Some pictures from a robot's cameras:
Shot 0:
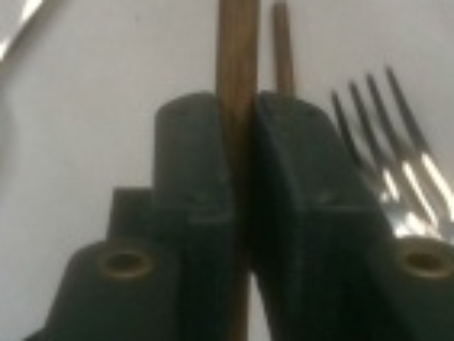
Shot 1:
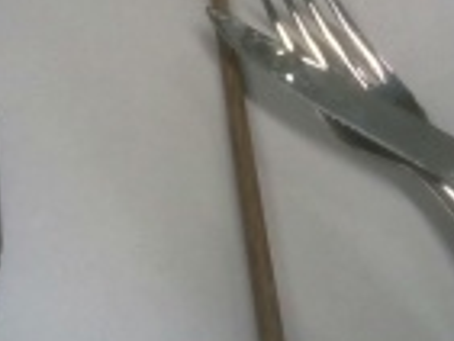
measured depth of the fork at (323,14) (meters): 0.205
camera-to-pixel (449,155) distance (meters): 0.178
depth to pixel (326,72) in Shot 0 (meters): 0.204
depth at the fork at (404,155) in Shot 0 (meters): 0.196
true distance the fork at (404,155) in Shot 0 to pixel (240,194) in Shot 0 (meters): 0.118
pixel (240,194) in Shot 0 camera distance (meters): 0.088
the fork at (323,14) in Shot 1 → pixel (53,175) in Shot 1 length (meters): 0.091
